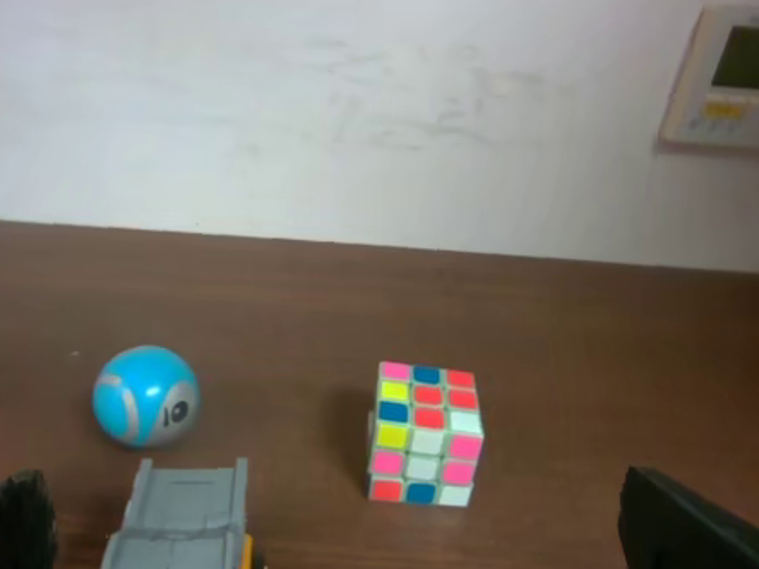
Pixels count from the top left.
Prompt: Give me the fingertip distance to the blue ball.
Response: 234 mm.

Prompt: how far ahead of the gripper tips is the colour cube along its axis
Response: 169 mm.

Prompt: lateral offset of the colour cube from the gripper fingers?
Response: 52 mm to the right.

